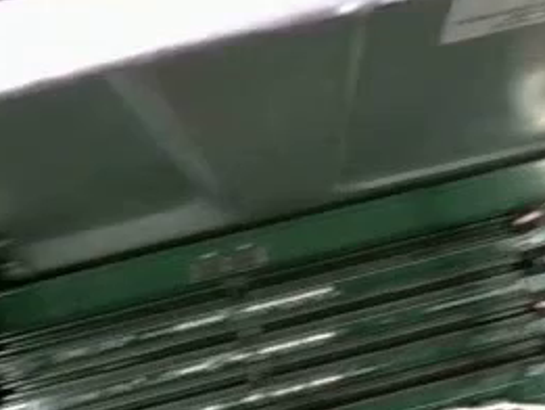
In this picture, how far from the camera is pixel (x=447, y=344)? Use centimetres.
18.9 centimetres.
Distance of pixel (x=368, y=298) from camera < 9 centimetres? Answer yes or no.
No.
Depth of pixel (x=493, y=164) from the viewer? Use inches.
7.6 inches.
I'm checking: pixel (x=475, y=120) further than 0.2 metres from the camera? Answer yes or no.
No.
